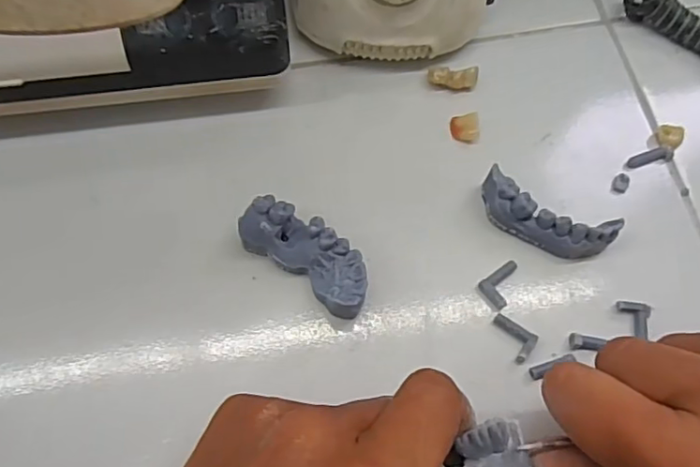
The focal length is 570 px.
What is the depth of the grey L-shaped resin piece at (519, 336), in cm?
25.8
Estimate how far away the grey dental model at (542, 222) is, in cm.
27.1
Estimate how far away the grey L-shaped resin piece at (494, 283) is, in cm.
26.8
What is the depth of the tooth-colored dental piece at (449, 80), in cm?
30.5
